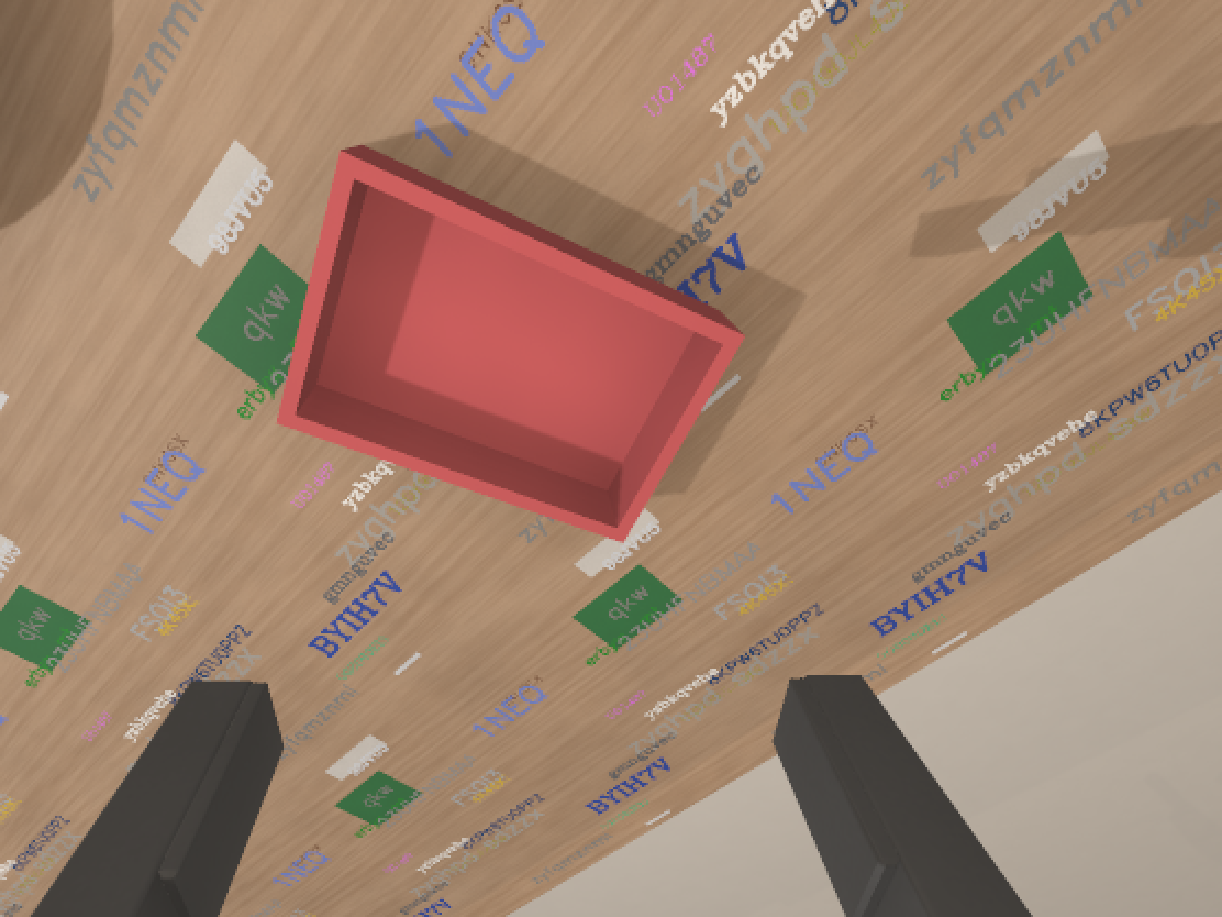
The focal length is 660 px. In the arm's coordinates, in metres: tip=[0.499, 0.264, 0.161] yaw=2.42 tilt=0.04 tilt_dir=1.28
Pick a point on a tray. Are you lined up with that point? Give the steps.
Tray: at (495, 350)
Spot straight below the gripper: (516, 330)
Gap right in the image ≈ -0.007 m
Gap up in the image ≈ -0.007 m
Image right, in the arm's axes = (cos(yaw), sin(yaw)) = (cos(2.42), sin(2.42)) = (-0.751, 0.661)
Image up, in the arm's axes = (-sin(yaw), cos(yaw)) = (-0.661, -0.751)
Move = gap right × image right + gap up × image up = -0.007 × (-0.751, 0.661) + (-0.007) × (-0.661, -0.751) = (0.010, 0.001) m
Goal = tip + move = (0.499, 0.264) + (0.010, 0.001) = (0.509, 0.265) m
Distance to move = √(0.010² + 0.001²) = 0.010 m
Lined up (within 0.02 m)? 0.010 < 0.02, so yes
